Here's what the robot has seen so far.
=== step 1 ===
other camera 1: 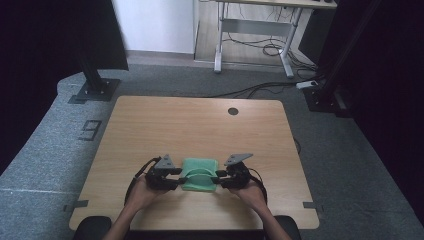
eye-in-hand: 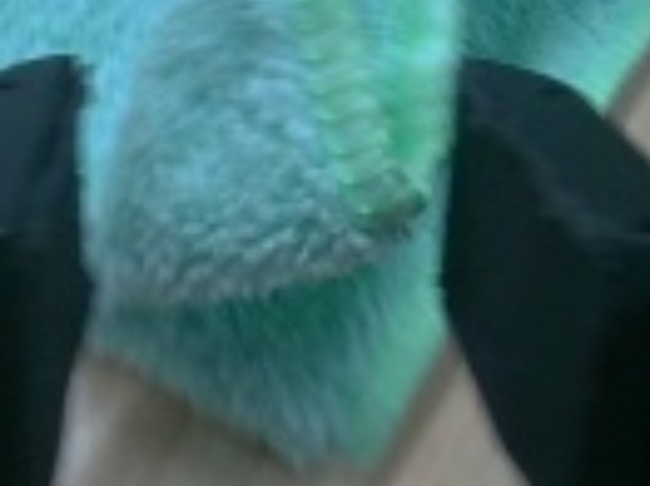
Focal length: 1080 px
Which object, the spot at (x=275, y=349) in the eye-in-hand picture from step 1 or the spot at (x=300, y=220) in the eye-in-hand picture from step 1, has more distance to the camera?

The spot at (x=275, y=349) in the eye-in-hand picture from step 1.

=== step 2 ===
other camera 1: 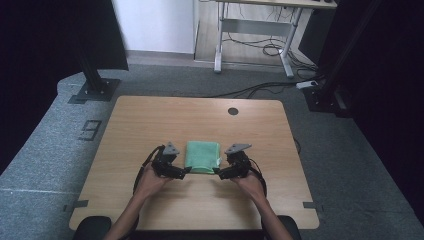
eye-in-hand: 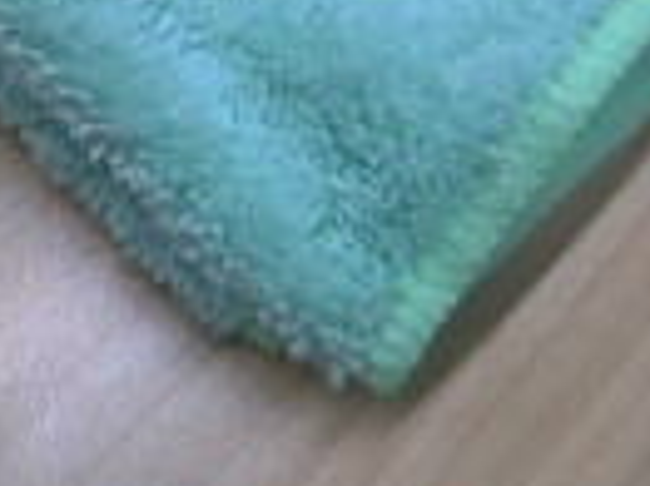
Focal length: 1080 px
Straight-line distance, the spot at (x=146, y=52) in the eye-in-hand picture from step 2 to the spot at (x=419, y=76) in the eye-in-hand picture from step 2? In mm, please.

About 34 millimetres.

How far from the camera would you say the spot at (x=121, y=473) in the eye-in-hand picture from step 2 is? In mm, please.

About 133 millimetres.

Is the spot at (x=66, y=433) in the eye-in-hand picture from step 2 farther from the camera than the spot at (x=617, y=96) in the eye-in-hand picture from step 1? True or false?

False.

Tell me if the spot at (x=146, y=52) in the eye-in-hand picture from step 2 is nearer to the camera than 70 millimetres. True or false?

False.

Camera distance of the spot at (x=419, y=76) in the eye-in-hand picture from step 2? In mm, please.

About 135 millimetres.

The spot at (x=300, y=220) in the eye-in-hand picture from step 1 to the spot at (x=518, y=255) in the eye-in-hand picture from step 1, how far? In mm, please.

About 22 millimetres.

